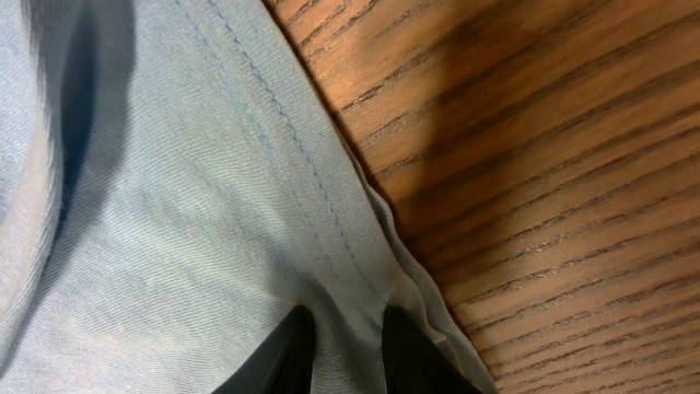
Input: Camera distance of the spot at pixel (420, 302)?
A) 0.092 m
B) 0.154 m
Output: A
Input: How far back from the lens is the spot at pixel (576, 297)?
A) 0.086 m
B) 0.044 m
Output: A
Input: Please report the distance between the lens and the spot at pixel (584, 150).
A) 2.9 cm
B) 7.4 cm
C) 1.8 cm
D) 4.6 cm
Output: B
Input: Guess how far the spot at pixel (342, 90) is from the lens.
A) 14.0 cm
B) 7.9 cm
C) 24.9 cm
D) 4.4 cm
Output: B
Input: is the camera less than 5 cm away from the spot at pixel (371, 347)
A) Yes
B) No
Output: B
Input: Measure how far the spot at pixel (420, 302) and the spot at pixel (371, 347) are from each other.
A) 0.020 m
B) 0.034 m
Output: A
